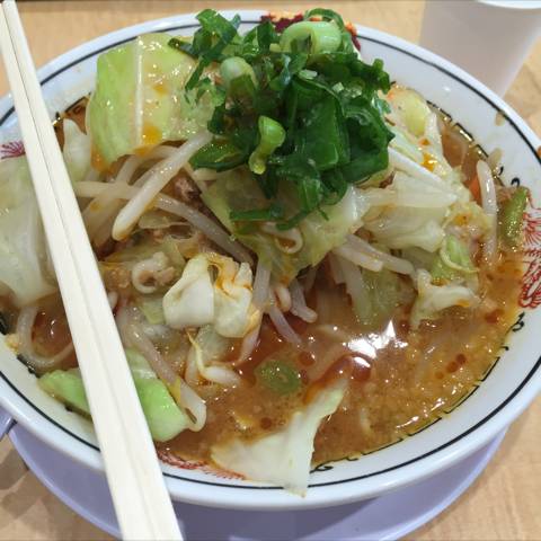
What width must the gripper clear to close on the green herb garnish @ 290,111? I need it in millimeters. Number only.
76
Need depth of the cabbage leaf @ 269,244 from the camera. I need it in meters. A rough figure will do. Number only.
0.33
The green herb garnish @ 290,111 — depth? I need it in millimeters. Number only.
305
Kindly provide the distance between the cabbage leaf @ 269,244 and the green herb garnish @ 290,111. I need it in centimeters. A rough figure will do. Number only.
5
